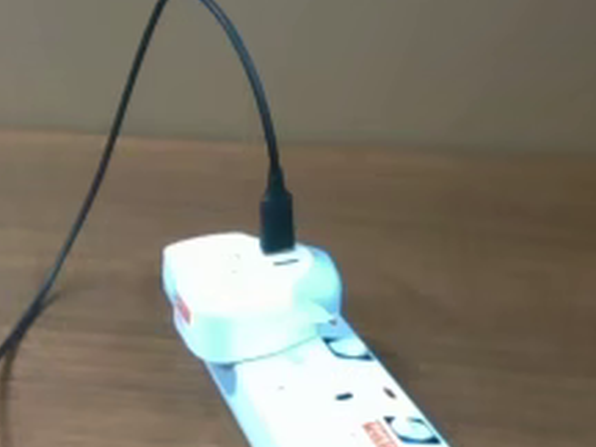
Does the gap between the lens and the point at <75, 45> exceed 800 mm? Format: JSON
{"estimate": false}

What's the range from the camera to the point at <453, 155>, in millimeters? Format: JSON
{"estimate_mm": 641}

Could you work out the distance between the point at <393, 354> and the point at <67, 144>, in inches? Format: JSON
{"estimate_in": 12.0}

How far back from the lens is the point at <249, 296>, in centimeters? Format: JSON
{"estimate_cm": 36.9}

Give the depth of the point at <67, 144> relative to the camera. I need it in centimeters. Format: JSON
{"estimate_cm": 62.1}

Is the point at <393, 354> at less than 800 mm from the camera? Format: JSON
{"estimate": true}

